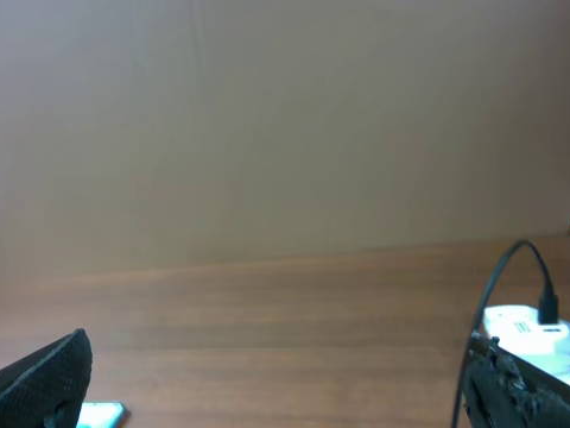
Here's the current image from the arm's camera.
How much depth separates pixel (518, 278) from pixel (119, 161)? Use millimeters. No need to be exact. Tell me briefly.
Pixel (119, 161) is 152mm farther back.
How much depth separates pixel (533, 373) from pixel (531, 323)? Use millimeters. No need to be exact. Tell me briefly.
Pixel (531, 323) is 268mm farther back.
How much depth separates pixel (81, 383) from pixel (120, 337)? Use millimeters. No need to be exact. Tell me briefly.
Pixel (120, 337) is 445mm farther back.
